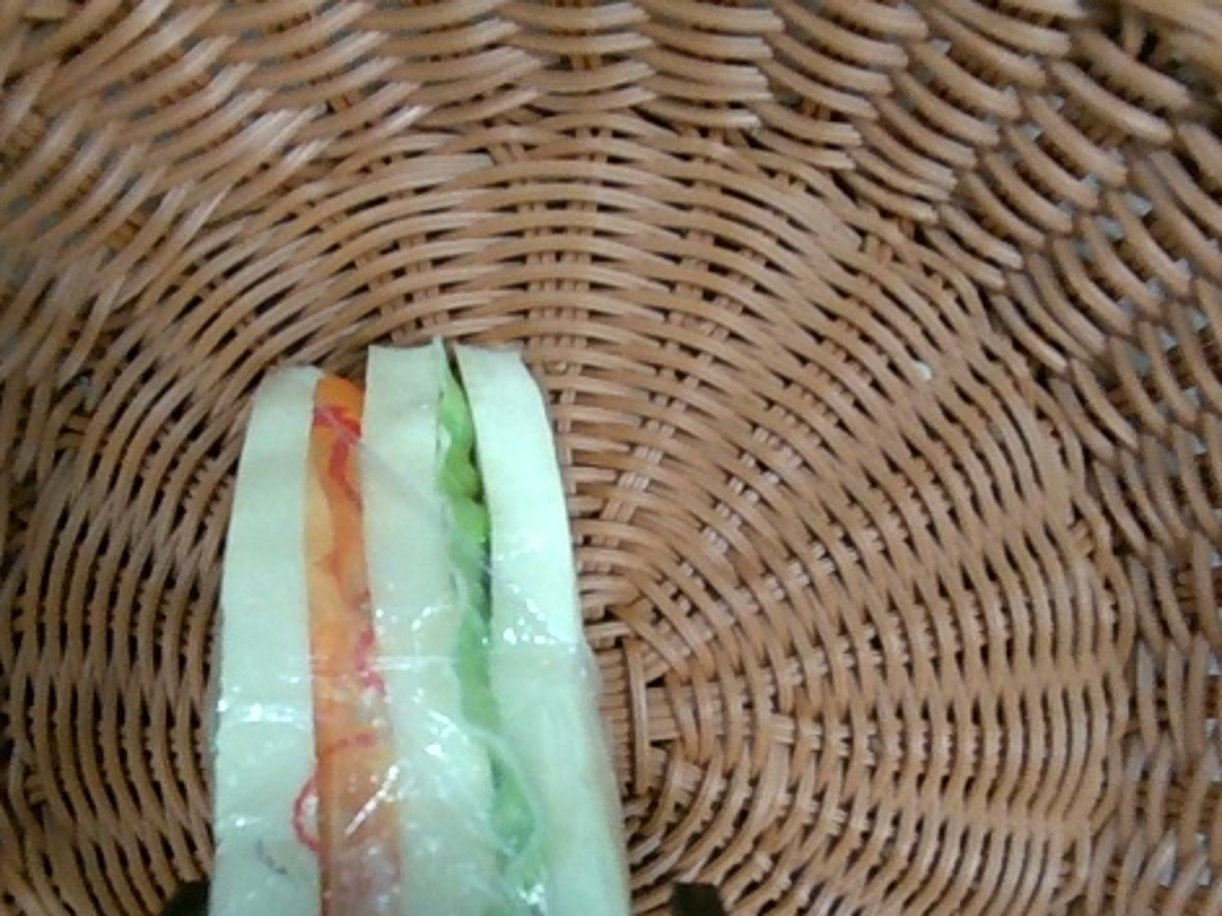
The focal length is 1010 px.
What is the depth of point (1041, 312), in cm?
17.5
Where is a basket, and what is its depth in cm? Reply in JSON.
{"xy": [943, 611], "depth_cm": 18.6}
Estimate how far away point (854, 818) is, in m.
0.190
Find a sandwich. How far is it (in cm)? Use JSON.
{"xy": [400, 821], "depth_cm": 11.9}
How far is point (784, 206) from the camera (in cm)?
17.9
